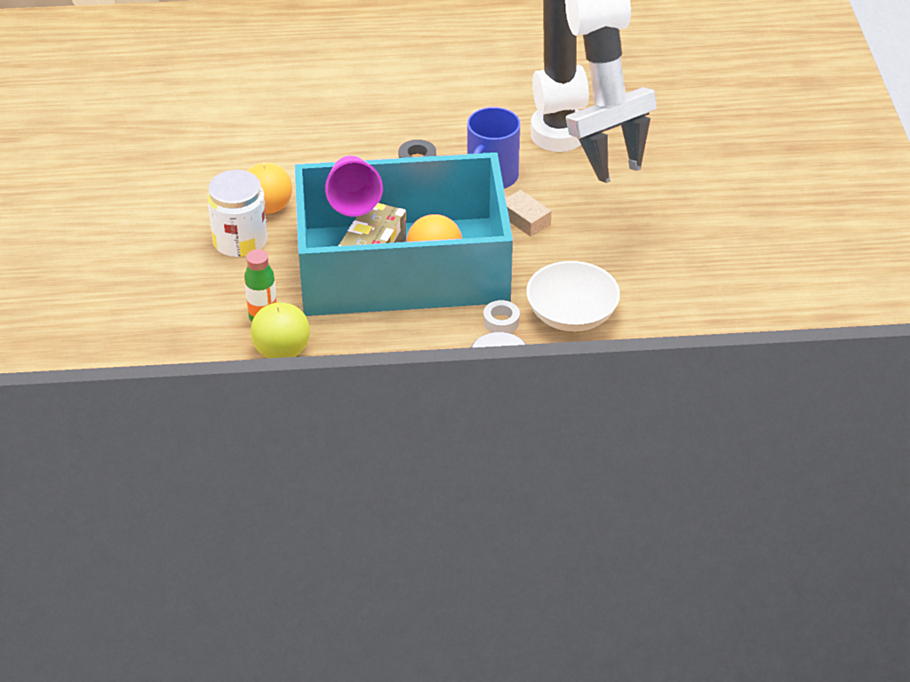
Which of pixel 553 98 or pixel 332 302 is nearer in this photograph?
pixel 332 302

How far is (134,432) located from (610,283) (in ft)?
2.62

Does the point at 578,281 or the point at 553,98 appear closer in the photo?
the point at 578,281

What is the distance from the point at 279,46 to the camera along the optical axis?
3040 mm

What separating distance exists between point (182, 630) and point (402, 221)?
684mm

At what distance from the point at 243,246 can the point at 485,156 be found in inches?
15.05

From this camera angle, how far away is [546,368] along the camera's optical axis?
2.04 metres

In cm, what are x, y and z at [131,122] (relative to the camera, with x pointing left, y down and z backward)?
(52.4, -35.5, -288.8)

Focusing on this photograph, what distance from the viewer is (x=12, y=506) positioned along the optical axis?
6.989ft

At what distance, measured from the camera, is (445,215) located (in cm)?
270.0

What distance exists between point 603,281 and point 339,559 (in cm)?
60.2

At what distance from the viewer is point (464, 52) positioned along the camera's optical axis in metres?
3.03

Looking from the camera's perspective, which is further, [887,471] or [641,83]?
[641,83]

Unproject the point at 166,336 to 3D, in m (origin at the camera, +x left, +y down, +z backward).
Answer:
(0.410, -0.007, -2.529)

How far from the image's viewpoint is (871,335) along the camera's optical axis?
2.05 m

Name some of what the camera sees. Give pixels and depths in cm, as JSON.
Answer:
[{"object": "box", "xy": [527, 213], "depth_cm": 267.9}, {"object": "bottle", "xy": [259, 282], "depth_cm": 249.0}]

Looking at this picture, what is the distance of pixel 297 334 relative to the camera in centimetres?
245.1

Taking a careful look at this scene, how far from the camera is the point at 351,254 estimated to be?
8.154 feet
